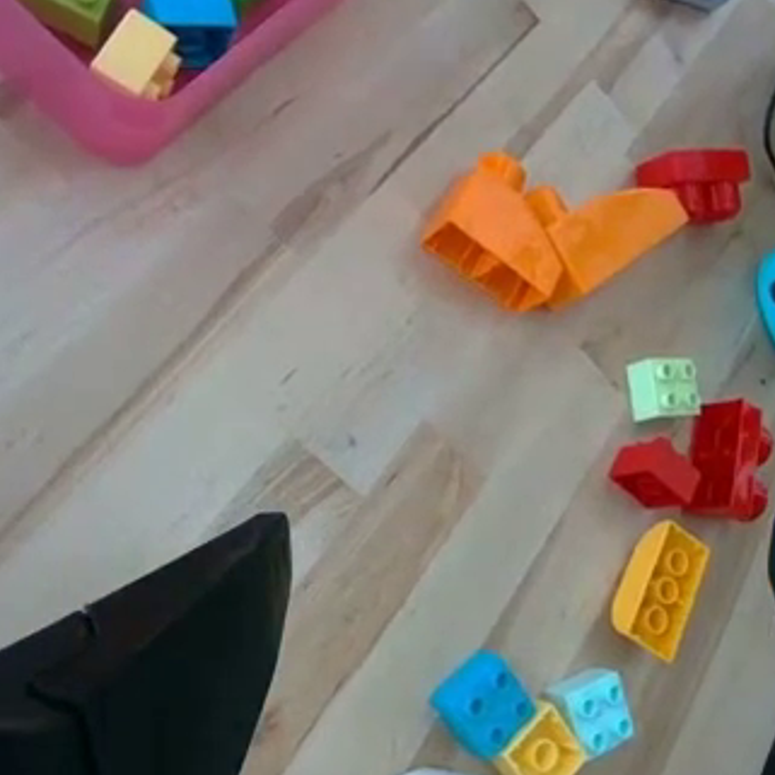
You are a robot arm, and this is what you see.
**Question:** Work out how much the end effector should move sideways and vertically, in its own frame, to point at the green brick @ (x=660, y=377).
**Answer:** 9.3 centimeters to the right; 7.3 centimeters down

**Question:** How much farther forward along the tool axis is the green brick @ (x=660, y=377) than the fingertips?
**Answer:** 30.2 centimeters

